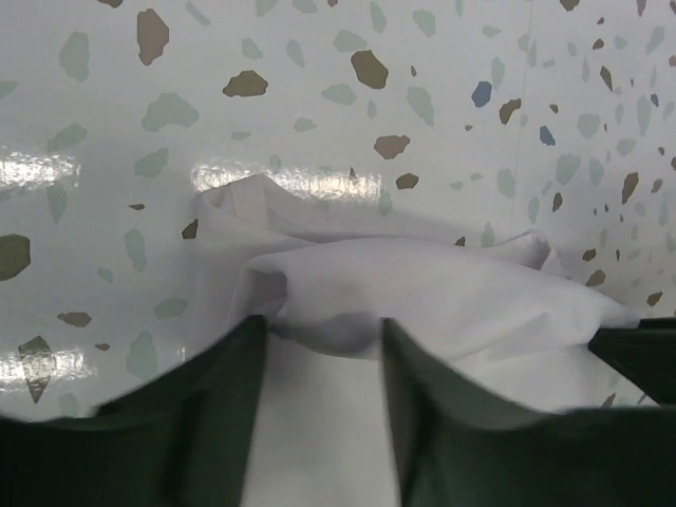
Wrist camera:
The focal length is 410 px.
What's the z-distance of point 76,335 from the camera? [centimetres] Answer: 16.6 centimetres.
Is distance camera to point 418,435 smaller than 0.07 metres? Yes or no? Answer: No.
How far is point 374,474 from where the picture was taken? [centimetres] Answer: 22.6 centimetres.
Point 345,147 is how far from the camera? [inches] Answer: 7.9 inches.
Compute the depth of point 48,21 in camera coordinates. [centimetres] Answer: 14.8 centimetres.
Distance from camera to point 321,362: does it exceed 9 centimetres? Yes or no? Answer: Yes.
